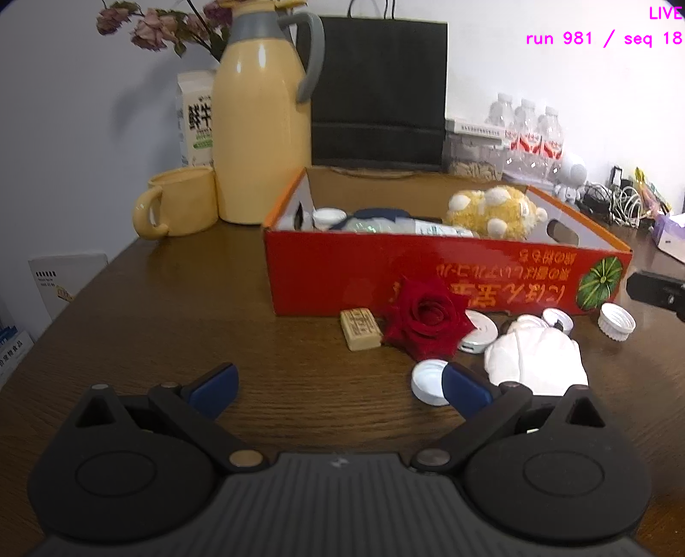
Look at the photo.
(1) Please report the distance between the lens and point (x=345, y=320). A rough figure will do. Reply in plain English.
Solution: Point (x=345, y=320) sits about 22 centimetres away.
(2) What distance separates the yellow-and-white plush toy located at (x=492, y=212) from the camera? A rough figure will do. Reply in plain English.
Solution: Close to 27 centimetres.
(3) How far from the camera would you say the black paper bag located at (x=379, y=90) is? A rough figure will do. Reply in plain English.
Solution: The black paper bag located at (x=379, y=90) sits about 46 centimetres away.
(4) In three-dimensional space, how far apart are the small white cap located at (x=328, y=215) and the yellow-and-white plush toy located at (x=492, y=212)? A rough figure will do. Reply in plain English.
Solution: Roughly 20 centimetres.
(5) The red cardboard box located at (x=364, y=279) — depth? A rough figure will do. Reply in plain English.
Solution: It's 22 centimetres away.
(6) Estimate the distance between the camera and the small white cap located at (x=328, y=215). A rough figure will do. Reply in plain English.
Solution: 39 centimetres from the camera.
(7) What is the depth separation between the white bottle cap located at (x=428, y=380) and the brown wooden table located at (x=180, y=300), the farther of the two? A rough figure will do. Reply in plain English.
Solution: Around 9 centimetres deeper.
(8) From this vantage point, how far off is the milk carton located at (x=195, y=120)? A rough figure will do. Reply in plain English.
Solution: It's 41 centimetres away.
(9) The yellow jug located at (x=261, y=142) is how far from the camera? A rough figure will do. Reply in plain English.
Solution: Roughly 36 centimetres.
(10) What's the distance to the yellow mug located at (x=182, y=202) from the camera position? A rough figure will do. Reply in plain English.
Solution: Maybe 37 centimetres.
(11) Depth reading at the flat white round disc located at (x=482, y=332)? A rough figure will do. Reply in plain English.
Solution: 21 centimetres, roughly.
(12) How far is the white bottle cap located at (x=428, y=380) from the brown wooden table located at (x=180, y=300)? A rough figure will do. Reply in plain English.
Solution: That's roughly 22 centimetres.
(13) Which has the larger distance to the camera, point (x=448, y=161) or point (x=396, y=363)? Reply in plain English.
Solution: Point (x=448, y=161) is farther.
